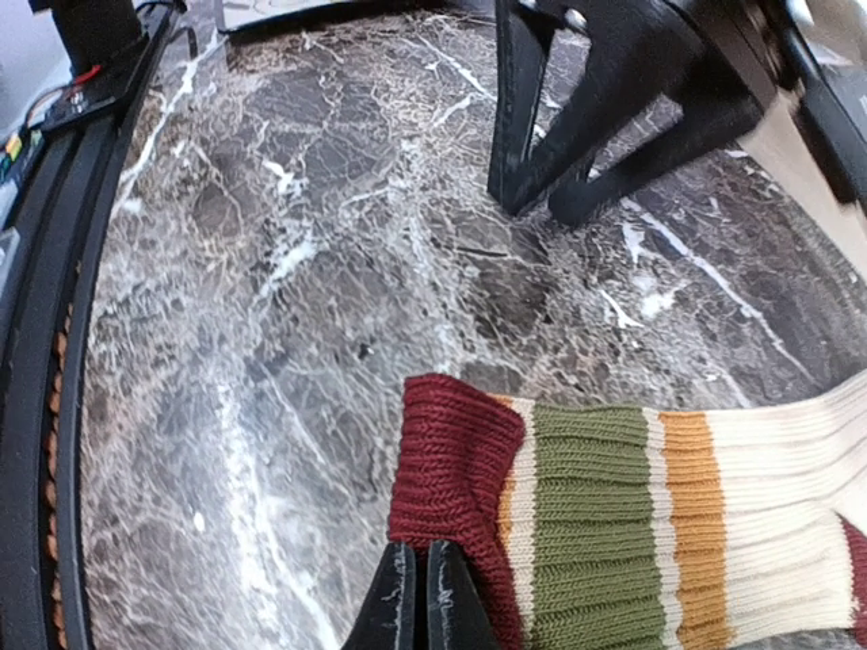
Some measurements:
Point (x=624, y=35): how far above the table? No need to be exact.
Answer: Its height is 82 mm.
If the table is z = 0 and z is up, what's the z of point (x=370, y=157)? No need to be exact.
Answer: Its height is 0 mm.
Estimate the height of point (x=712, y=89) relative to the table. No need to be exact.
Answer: Its height is 64 mm.
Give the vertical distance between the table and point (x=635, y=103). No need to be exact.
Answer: Its height is 66 mm.
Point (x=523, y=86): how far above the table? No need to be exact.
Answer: It's 52 mm up.
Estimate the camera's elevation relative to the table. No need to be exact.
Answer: The camera is at 117 mm.
